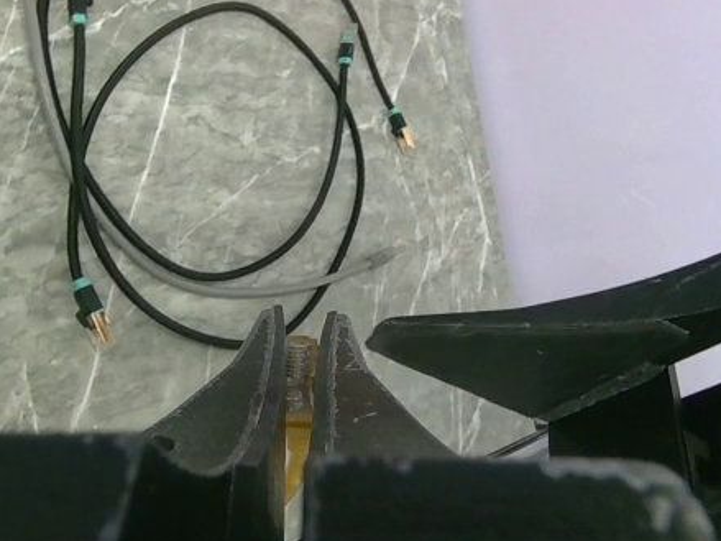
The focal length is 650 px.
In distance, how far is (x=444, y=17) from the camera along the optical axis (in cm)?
72.1

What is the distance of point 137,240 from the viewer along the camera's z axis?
0.390 m

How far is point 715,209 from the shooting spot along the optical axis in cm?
62.1

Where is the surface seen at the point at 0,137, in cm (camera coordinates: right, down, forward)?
(-20.1, -7.4, 34.8)

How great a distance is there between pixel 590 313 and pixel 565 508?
0.162 m

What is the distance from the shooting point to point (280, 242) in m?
0.486

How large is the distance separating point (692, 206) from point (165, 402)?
525 mm

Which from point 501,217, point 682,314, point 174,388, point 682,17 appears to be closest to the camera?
point 682,314

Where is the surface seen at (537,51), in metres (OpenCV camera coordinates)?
(0.203, -0.251, 0.735)

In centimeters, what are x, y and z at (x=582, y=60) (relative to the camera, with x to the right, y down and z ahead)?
(24.1, -22.9, 69.9)

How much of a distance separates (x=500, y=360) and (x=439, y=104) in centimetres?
52.7

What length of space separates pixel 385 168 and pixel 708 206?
0.315 meters

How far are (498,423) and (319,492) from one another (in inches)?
25.99

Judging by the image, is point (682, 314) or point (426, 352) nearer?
point (682, 314)

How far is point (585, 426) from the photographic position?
0.212 meters

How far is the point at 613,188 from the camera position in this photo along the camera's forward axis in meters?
0.686

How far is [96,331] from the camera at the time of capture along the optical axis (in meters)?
0.360

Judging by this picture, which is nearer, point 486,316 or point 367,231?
point 486,316

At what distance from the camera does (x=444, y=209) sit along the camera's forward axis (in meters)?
0.653

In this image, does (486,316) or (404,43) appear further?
(404,43)

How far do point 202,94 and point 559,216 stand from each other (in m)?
0.439

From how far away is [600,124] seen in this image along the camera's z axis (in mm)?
691

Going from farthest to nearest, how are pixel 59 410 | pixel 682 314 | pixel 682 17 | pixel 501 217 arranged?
1. pixel 501 217
2. pixel 682 17
3. pixel 59 410
4. pixel 682 314
